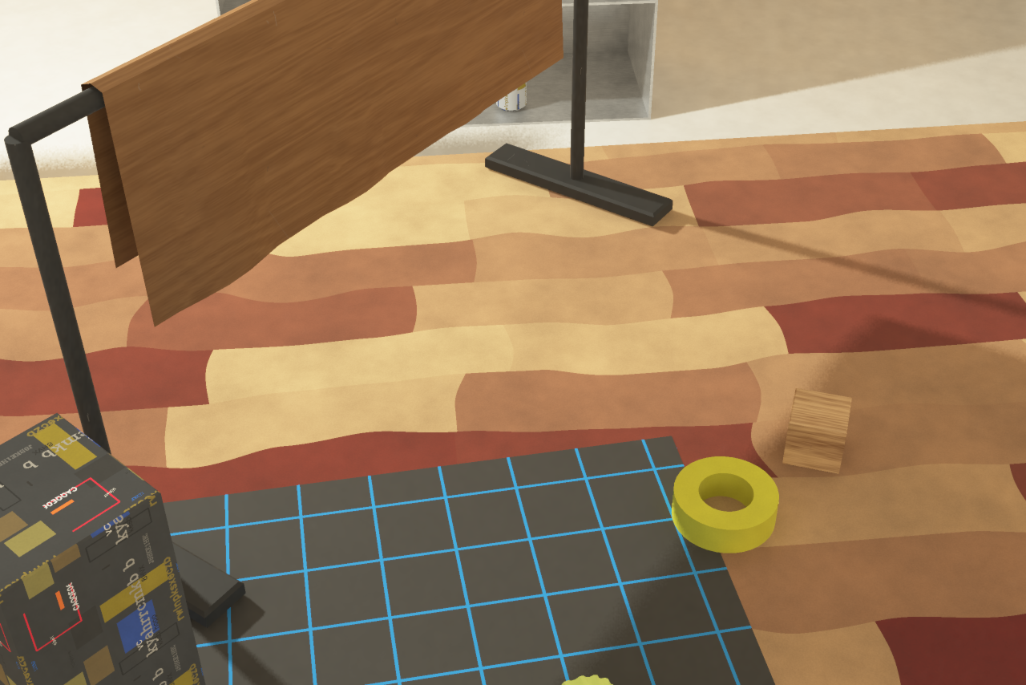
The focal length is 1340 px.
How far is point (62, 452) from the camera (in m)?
0.527
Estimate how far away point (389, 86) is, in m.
0.806
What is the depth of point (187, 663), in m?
0.565
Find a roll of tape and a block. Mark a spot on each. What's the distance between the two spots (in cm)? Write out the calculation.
Roll of tape: at (724, 524), depth ≈ 76.0 cm
Block: at (817, 431), depth ≈ 80.3 cm
Difference in the image plane ≈ 8.0 cm
Depth difference = 80.3 - 76.0 = 4.3 cm
Distance = √(difference in the image plane² + depth difference²) = √(8.0² + 4.3²) = 9.1 cm
